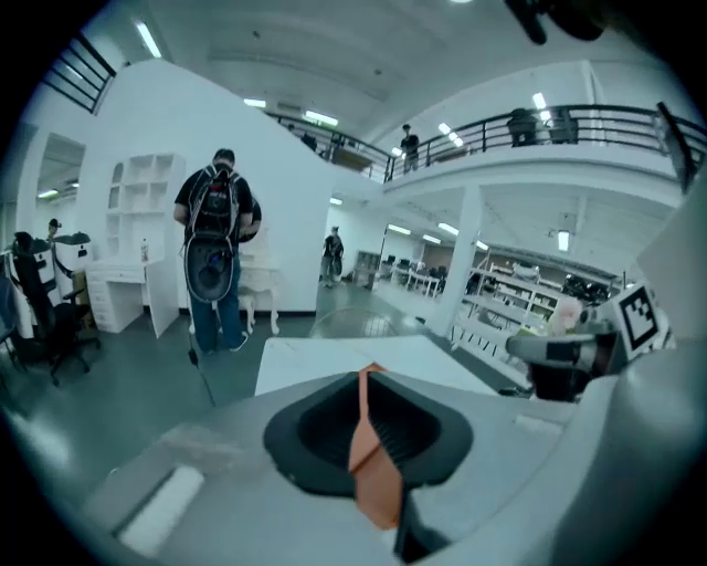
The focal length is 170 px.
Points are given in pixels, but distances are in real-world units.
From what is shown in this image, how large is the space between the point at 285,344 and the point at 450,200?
3.741 metres

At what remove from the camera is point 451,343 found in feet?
7.987

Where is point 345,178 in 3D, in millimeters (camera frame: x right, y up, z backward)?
(-301, 2483, -3359)

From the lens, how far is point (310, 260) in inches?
85.25

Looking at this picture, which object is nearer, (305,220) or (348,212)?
(305,220)

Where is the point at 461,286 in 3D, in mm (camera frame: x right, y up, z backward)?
(1504, 27, -2232)

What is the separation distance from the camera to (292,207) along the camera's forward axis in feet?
6.054

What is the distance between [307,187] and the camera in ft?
6.077

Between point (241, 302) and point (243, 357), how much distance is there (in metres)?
0.597

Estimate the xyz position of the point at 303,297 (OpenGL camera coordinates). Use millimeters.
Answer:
(-770, -130, -2257)

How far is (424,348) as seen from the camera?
673 millimetres

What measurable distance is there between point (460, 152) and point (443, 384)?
3.704m

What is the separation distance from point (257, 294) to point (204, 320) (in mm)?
862

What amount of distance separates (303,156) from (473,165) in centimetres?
233.0

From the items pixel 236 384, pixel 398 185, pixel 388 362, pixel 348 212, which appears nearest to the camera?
pixel 388 362

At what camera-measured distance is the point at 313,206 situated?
6.438 ft

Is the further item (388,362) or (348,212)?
(348,212)

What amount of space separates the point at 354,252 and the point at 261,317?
3.623 meters

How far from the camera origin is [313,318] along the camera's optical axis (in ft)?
7.681

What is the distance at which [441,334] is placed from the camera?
2545mm

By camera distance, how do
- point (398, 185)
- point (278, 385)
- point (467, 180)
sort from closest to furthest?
1. point (278, 385)
2. point (467, 180)
3. point (398, 185)

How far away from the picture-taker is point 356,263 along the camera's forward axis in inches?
205.44

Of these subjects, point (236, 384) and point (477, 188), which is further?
point (477, 188)
